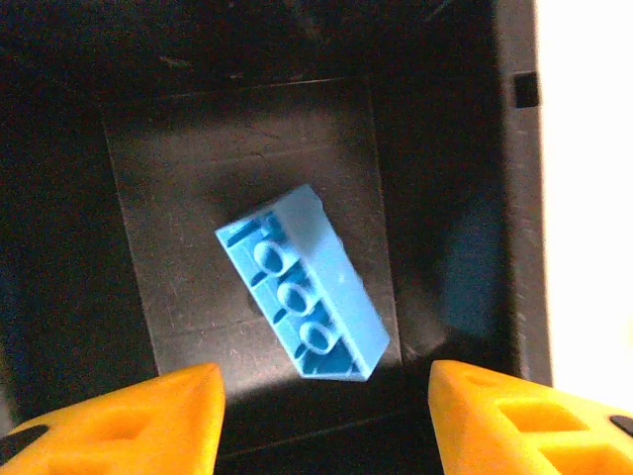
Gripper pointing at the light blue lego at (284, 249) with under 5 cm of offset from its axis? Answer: Yes
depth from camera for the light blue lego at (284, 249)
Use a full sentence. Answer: The camera is separated from the light blue lego at (284, 249) by 12 cm.
